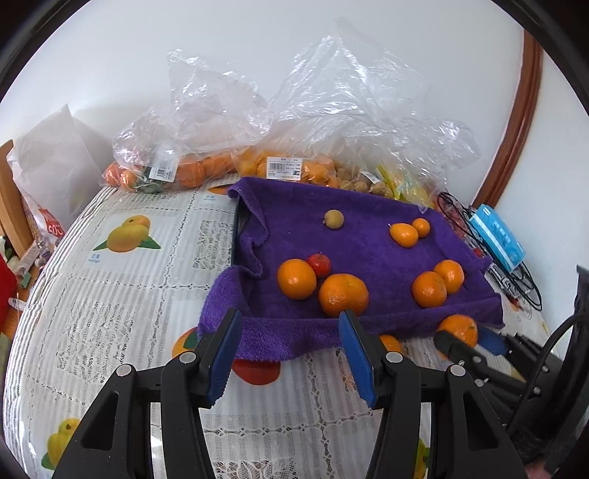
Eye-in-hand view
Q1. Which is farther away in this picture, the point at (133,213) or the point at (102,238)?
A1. The point at (133,213), by depth.

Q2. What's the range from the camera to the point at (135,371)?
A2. Maybe 2.4 inches.

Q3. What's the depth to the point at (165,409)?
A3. Around 1.8 inches.

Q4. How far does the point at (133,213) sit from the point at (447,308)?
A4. Around 14.7 inches.

